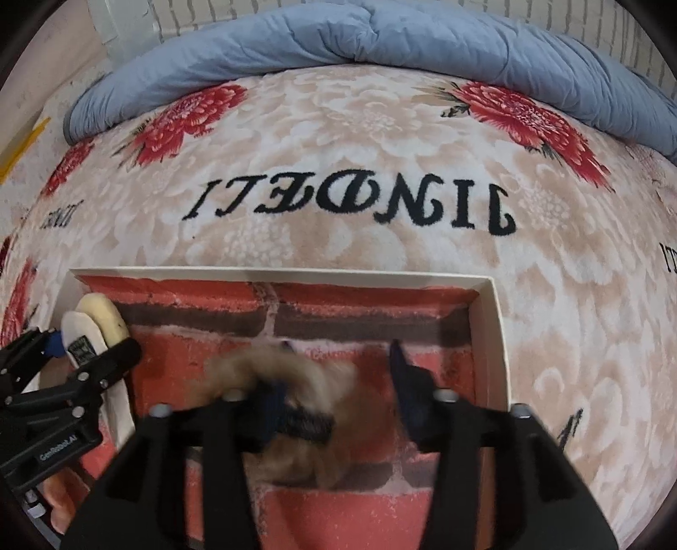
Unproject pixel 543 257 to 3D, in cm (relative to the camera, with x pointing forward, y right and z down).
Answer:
(15.4, 15.5, -1.6)

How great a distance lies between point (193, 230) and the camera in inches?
7.47

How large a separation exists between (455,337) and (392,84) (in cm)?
36.0

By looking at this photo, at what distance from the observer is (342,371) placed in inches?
5.12

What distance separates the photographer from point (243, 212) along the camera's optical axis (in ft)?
0.627

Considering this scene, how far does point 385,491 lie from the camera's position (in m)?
0.098

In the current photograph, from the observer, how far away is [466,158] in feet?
0.672

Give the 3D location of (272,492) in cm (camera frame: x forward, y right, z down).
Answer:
(9.9, -3.6, 11.3)

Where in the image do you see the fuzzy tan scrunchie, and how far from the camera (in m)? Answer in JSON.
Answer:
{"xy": [292, 381], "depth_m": 0.109}

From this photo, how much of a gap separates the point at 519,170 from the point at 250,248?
254 mm

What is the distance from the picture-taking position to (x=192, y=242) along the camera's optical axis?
7.24 inches

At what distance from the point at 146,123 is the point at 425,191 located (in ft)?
1.905

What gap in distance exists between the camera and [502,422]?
2.56 inches

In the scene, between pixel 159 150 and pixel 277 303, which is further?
pixel 159 150

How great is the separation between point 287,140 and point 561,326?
290 millimetres

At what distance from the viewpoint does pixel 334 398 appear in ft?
0.398

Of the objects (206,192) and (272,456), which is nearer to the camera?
(272,456)

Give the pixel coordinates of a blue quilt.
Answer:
[381, 47]

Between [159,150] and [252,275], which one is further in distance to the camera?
[159,150]
